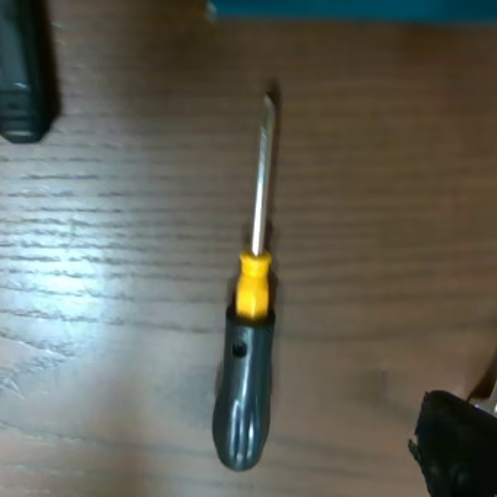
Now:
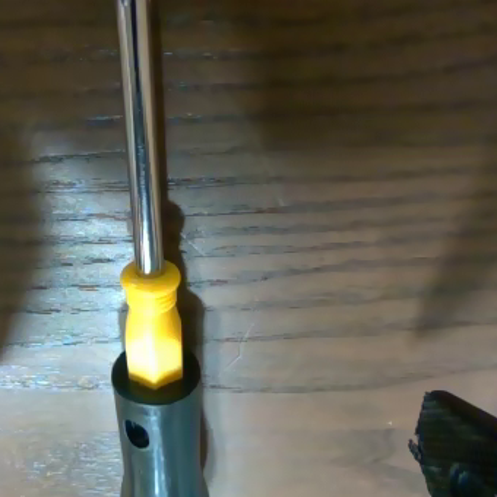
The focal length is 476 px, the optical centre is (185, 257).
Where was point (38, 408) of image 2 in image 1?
[167, 344]
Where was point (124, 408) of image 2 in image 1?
[231, 332]
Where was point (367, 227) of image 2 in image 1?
[370, 236]
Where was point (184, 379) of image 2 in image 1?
[268, 317]
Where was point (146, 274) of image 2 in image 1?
[254, 253]
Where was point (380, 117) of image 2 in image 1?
[377, 179]
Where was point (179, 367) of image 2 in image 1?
[266, 310]
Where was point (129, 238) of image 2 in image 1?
[241, 238]
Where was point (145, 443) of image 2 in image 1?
[243, 353]
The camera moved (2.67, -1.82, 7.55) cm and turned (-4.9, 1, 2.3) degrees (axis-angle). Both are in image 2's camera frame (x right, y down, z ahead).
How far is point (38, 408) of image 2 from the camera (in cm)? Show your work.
Same point in image 1: (167, 344)
Lens distortion: small
Corrected for the turn = (167, 344) rotated by (4.9, -1, -2.3) degrees = (162, 303)
Parallax in x = 162 − 38 = 124 px
Pixels from centre = 162 − 185 = -23 px
Depth = (focal length × move right − pixels from centre × move ahead) / parallax = (476 × 2.67 − (-23) × 7.55) / 124 = (1270.92 − (-173.65)) / 124 = 1444.57 / 124 = 11.6 cm
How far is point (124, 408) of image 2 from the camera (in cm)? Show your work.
Same point in image 1: (231, 332)
Lens distortion: small
Corrected for the turn = (231, 332) rotated by (4.9, -1, -2.3) degrees = (224, 289)
Parallax in y = 289 − 408 = -119 px
Pixels from centre = 289 − 257 = 32 px
Depth = (focal length × move down − pixels from centre × move ahead) / parallax = (476 × (-1.82) − 32 × 7.55) / (-119) = (-866.32 − 241.6) / (-119) = -1107.92 / (-119) = 9.3 cm
